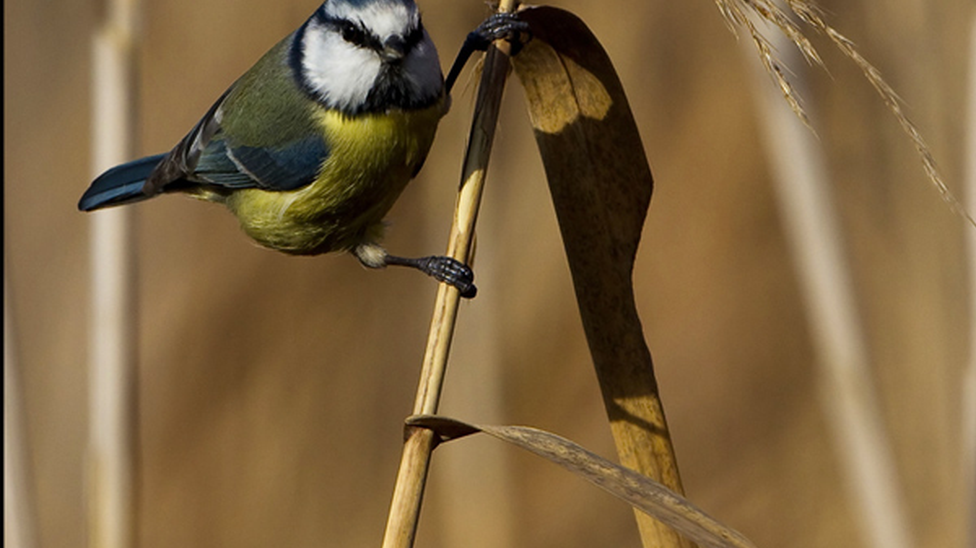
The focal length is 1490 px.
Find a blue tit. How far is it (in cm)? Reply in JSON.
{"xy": [321, 130], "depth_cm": 33.2}
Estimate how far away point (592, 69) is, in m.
0.285
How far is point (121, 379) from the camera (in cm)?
38.9
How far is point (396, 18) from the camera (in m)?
0.306
